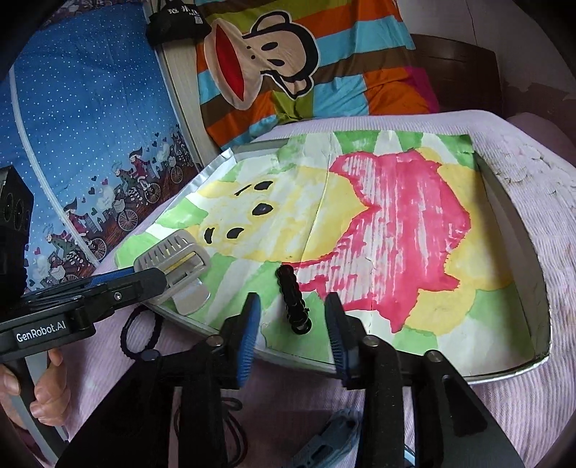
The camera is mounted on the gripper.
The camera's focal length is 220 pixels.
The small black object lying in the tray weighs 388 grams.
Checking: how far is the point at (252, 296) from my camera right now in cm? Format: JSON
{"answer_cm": 12}

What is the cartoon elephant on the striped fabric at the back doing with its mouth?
It's a monkey, and its mouth is wide open.

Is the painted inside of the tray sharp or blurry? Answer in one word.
Sharp

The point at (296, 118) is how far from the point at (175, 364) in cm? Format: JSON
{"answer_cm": 117}

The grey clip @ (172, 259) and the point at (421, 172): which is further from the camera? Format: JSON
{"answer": "point at (421, 172)"}

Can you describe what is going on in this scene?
A large tray with a colourful painted inside rests on a bed, with a small black object lying in it. A black gripper reaches in from the left with a grey slotted item at its tip, and another pair of black fingers is at the bottom. Behind the tray are a striped fabric with a cartoon monkey face and a blue patterned cloth showing cyclists.

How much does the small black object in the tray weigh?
388 grams

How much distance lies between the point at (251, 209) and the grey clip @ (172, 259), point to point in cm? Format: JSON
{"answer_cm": 11}

